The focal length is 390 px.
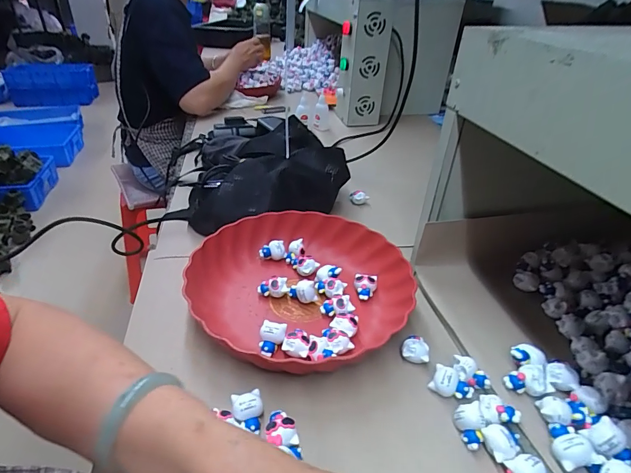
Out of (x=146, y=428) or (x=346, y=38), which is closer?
(x=146, y=428)

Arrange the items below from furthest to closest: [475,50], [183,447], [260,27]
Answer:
[260,27] → [475,50] → [183,447]

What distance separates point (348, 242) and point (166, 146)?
0.885 metres

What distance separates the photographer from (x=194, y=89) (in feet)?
3.279

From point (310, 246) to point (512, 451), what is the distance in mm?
304

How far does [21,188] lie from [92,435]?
7.543 ft

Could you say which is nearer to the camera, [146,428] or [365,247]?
[146,428]

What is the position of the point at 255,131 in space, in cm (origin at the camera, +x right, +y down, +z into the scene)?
(-12.8, -22.4, 82.0)

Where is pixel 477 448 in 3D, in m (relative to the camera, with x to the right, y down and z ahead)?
(0.128, 0.169, 0.320)

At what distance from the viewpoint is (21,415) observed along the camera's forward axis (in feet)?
0.903

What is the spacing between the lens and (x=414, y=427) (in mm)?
342

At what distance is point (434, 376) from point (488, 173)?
0.746 feet

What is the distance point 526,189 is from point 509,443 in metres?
0.273

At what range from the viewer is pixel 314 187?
22.80 inches

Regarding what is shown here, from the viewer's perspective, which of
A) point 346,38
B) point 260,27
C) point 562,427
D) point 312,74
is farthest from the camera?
point 260,27

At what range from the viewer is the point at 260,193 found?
1.727 ft

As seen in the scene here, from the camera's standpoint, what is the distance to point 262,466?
0.635 feet

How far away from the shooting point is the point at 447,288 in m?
0.474

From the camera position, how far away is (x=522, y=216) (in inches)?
18.76

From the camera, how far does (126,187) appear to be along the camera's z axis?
130.2 cm

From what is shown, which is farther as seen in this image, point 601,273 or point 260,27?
point 260,27

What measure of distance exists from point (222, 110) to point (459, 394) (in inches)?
38.55

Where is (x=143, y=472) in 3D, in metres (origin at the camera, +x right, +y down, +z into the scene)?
(-0.100, 0.137, 0.220)
